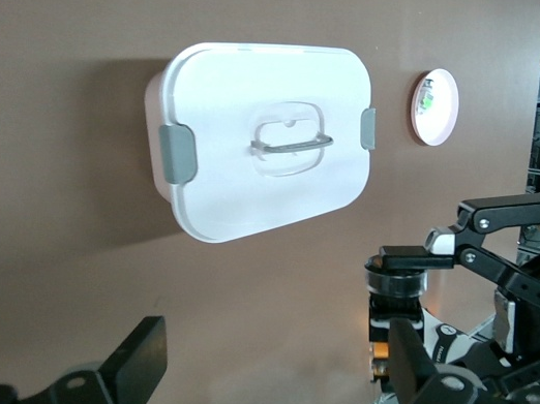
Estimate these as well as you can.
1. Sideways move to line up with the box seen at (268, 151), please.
Left: 32 mm
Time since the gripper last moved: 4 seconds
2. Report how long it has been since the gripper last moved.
The gripper last moved 4 seconds ago.
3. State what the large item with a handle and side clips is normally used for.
It is normally used for storing things and keeping them covered.
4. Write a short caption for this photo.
Lidded white container and small dish near a robot
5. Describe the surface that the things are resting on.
A plain, smooth brownish surface
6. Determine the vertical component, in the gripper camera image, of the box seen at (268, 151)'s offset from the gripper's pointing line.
Up: 81 mm
